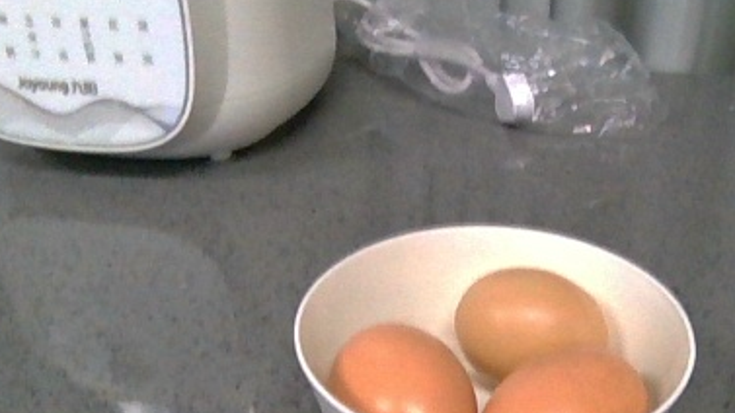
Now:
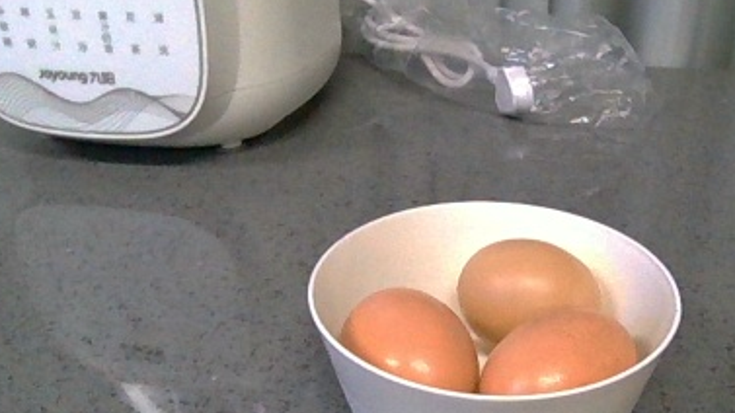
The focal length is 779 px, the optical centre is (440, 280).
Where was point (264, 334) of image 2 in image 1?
[250, 365]
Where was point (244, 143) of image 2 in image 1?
[234, 154]
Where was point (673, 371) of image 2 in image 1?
[683, 407]
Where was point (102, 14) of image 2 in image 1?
[83, 22]
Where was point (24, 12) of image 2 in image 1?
[2, 20]
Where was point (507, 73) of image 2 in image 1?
[508, 80]
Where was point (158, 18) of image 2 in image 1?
[142, 26]
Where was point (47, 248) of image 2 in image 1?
[25, 269]
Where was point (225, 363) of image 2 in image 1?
[208, 398]
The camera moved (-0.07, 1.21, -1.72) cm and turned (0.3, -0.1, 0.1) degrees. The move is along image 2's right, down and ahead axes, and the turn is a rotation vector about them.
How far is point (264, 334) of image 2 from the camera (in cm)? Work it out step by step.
Match in image 1: (250, 365)
Lens distortion: small
Corrected for the turn = (250, 365) rotated by (-0.3, 0.1, -0.1) degrees = (251, 369)
Shift in y = 369 − 334 = 35 px
Pixels from centre = 369 − 280 = 89 px
Depth = (focal length × move down − pixels from centre × move ahead) / shift = (779 × 1.21 − 89 × (-1.72)) / 35 = (942.59 − (-153.08)) / 35 = 1095.67 / 35 = 31.3 cm
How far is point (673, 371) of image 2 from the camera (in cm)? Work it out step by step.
Match in image 1: (683, 407)
Lens distortion: small
Corrected for the turn = (683, 407) rotated by (-0.3, 0.1, -0.1) degrees = (685, 411)
Shift in y = 411 − 371 = 40 px
Pixels from centre = 411 − 280 = 131 px
Depth = (focal length × move down − pixels from centre × move ahead) / shift = (779 × 1.21 − 131 × (-1.72)) / 40 = (942.59 − (-225.32)) / 40 = 1167.91 / 40 = 29.2 cm
